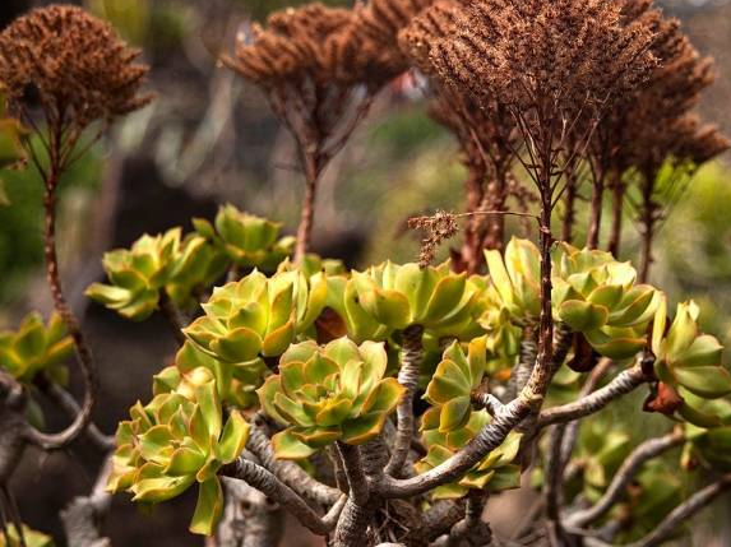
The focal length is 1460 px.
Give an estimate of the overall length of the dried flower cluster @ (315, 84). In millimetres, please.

It comes to about 274 mm.

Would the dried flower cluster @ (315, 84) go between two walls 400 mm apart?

yes

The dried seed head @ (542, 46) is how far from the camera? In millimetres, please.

Maybe 1162 mm.

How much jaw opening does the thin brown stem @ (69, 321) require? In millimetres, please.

Maybe 13 mm.

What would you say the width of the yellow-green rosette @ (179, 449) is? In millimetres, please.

112 mm wide.

